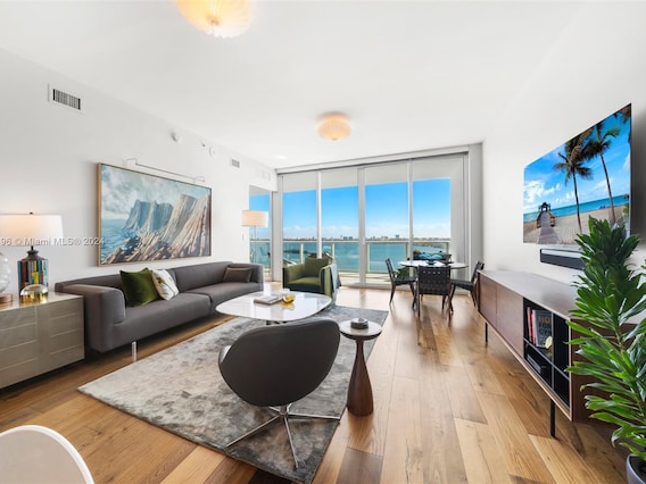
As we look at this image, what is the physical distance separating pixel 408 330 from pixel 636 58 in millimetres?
2894

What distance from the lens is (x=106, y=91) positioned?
3094mm

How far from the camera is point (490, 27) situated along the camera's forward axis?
7.14 feet

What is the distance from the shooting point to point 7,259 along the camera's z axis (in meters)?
2.34

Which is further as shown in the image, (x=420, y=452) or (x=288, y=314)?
(x=288, y=314)

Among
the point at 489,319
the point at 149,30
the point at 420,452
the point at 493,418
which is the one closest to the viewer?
the point at 420,452

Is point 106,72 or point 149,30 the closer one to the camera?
point 149,30

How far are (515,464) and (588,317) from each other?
0.90m

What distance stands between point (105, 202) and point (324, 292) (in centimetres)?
299

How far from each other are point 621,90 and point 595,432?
7.05ft

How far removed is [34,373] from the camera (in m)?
2.09

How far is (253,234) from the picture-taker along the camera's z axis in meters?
6.47

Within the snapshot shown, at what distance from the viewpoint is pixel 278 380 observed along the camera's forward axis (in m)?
1.32

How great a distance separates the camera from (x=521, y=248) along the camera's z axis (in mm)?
3148

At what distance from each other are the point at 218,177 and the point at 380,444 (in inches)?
184

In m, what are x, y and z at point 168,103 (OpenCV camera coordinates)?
(-1.97, -1.77, 3.38)

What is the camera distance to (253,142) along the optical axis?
477 cm

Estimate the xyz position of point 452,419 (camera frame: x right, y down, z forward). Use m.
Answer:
(0.83, 1.15, 1.70)

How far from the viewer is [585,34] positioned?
2012 millimetres

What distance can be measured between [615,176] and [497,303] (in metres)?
1.26

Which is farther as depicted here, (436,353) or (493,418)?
(436,353)

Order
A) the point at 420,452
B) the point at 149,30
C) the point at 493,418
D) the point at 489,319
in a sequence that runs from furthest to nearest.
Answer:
the point at 489,319 → the point at 149,30 → the point at 493,418 → the point at 420,452

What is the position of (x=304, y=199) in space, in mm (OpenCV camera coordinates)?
(-462, -1057, 6511)
